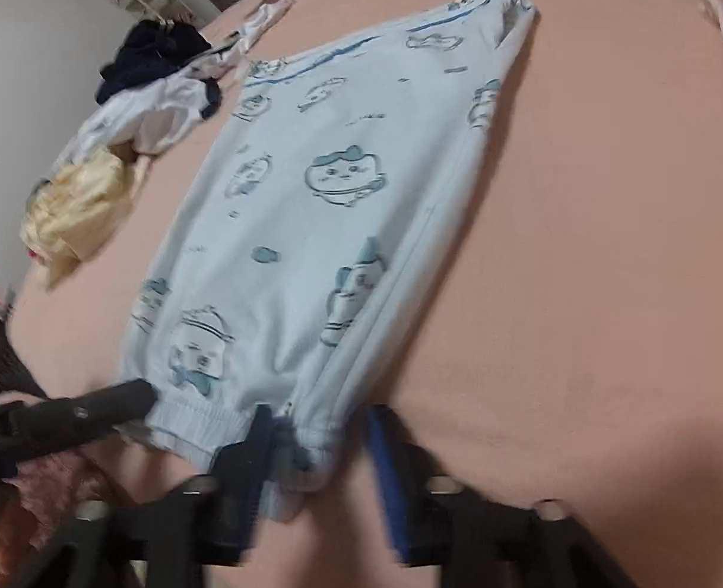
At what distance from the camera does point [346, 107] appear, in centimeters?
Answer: The camera is 20.0 cm from point [346, 107].
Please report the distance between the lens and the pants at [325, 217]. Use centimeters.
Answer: I'd estimate 15.9 cm.
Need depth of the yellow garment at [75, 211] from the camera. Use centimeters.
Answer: 32.3 cm, roughly.
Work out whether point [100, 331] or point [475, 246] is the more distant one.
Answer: Point [100, 331] is more distant.
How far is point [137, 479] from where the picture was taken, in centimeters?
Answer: The depth is 15.1 cm.
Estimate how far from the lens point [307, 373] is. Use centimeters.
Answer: Looks like 12.5 cm.
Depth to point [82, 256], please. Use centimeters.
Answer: Point [82, 256] sits about 35.3 cm away.
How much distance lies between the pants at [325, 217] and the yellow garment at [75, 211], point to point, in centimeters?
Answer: Estimated: 35.7 cm.
